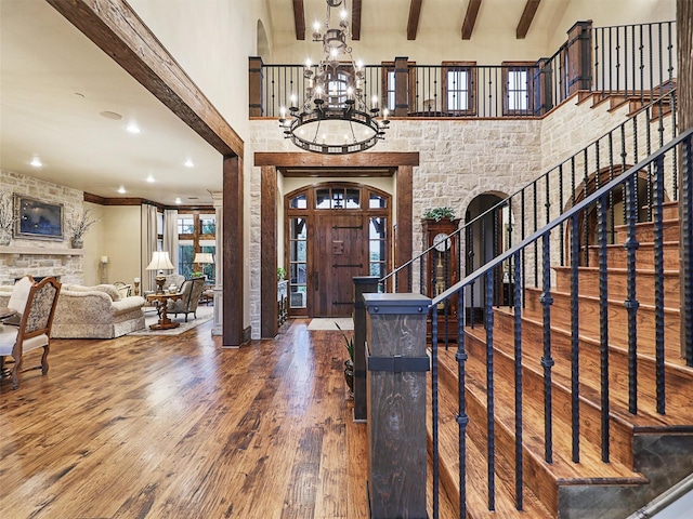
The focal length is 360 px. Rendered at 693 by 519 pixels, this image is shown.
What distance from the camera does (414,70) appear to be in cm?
728

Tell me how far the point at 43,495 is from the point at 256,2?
670cm

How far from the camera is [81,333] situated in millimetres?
5410

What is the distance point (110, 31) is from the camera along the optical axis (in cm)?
216

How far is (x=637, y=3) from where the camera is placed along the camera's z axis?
5.72 meters

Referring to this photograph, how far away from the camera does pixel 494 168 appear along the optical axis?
18.0 ft

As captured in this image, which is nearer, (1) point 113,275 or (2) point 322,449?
(2) point 322,449

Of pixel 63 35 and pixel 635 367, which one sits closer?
pixel 635 367

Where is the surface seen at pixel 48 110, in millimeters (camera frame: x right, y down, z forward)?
(-3367, -1680, 4102)

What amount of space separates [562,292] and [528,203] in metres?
2.87

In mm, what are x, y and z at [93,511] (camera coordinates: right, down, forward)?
(-1165, 1165, 1675)

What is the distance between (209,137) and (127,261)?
701 cm

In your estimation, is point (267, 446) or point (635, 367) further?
point (267, 446)

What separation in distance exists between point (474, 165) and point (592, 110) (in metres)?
1.55

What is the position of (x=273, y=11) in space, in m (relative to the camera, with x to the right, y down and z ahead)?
(-1.51, -5.13, 7.50)

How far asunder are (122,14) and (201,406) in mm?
2776

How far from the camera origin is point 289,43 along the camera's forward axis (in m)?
7.85

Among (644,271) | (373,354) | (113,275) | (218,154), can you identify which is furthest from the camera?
(113,275)

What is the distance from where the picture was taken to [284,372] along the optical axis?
12.4ft

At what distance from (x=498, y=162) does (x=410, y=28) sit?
416cm

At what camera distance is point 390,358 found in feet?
4.04

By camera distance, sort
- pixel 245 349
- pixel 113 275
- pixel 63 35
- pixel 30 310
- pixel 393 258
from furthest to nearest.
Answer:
1. pixel 113 275
2. pixel 393 258
3. pixel 245 349
4. pixel 30 310
5. pixel 63 35

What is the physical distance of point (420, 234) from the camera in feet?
18.1
